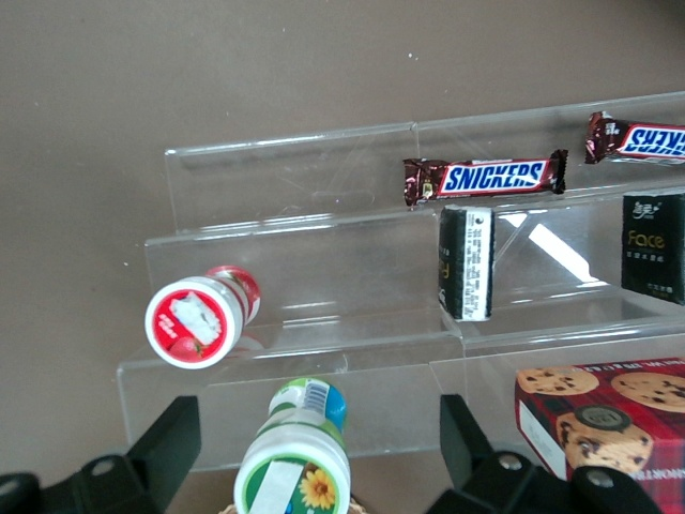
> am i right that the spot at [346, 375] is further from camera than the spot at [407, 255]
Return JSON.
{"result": false}
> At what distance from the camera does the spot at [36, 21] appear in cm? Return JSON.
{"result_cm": 39.1}
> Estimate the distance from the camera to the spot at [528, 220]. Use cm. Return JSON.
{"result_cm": 40.2}
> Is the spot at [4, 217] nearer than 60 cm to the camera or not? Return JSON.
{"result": true}
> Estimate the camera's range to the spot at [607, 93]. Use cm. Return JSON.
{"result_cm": 39.4}
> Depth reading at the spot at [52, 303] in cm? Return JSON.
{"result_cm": 42.1}
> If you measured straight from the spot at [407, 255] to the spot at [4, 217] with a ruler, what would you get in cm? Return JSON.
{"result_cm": 40.6}
